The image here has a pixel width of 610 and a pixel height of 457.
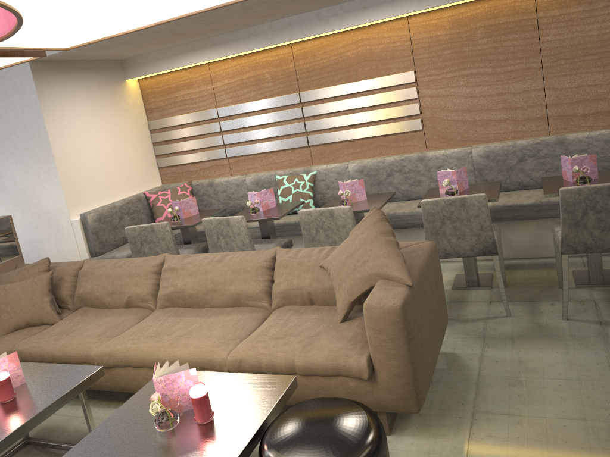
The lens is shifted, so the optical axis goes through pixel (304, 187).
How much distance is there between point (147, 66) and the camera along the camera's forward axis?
5.21 metres

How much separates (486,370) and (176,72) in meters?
4.06

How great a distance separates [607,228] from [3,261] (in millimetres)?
4050

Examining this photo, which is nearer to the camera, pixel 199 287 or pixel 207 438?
pixel 207 438

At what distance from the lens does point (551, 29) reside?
3984 millimetres

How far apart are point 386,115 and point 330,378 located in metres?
2.80

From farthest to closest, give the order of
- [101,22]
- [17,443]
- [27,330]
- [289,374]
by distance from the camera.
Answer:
[27,330]
[17,443]
[289,374]
[101,22]

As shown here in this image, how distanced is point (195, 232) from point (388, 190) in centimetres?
171

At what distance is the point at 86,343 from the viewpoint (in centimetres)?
287

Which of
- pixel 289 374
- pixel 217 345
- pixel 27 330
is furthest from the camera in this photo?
pixel 27 330

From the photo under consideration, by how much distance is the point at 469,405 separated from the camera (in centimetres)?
237

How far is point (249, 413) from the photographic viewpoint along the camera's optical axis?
1.89m

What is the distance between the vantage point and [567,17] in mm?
3930

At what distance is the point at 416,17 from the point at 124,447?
3.74 meters

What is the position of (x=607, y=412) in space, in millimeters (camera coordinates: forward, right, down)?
(2158, 1241, 925)

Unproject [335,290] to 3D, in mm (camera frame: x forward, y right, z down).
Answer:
(2562, 146, 504)

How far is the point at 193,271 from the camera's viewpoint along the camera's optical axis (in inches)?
121

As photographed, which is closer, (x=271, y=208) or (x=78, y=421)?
(x=78, y=421)

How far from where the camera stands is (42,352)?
2.95 metres

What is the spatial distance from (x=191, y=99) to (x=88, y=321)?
2731 mm

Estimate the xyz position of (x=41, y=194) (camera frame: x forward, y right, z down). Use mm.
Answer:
(4618, -2311, 63)

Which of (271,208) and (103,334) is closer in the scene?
(103,334)

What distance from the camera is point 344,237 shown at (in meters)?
3.39
